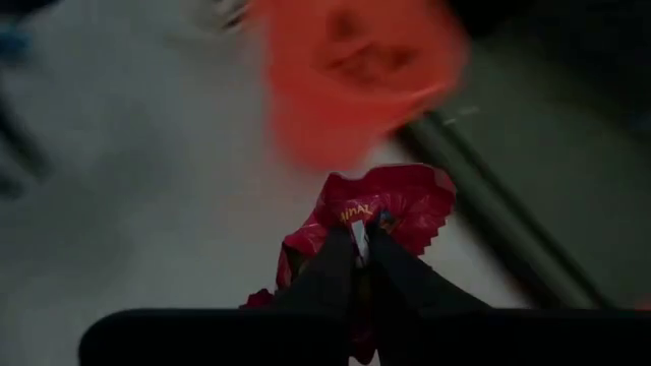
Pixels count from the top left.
For this image, determine the depth of the red candy packet @ (381, 203). Along the camera's viewing axis, the red candy packet @ (381, 203) is 4.2 inches out.
how about pixel (291, 35), is it farther than 20 inches from the camera
Reply YES or NO. NO
In this picture, how far from the camera is pixel (224, 133)? In this image, the depth of pixel (224, 133) is roughly 11.6 inches.
what depth is pixel (484, 232) at The estimated depth of pixel (484, 232) from the camera is 12.1 inches.
Camera distance of pixel (192, 103)? Measured from the camera, pixel (192, 103) is 11.9 inches away.
How far away does pixel (18, 168) sit from the point where this was shot? The camera is separated from pixel (18, 168) by 9.3 inches.
